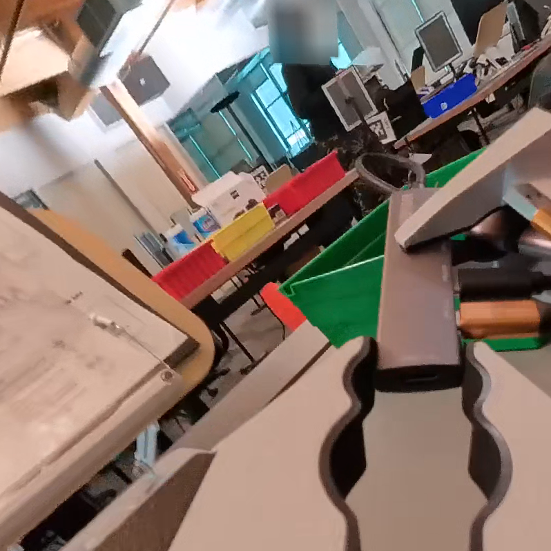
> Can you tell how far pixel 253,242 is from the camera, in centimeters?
roughly 227.6 centimeters
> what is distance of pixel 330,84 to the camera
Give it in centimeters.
roughly 379.0 centimeters
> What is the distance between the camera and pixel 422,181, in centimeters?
roughly 22.6 centimeters
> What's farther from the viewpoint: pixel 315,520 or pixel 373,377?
pixel 373,377
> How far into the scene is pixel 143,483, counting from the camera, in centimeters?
roughly 64.2 centimeters
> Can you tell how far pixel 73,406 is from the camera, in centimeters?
roughly 50.2 centimeters
